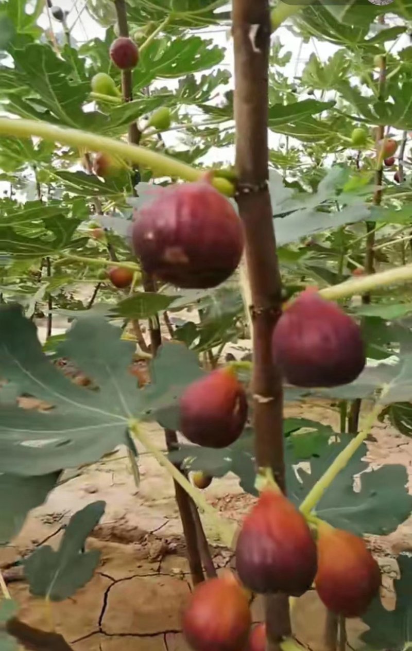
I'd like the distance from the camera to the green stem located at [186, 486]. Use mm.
About 606 mm
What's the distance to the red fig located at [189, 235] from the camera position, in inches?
About 17.3 in
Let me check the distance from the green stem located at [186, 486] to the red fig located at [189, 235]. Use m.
About 0.213 m
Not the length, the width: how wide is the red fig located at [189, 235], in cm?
About 4.8 cm
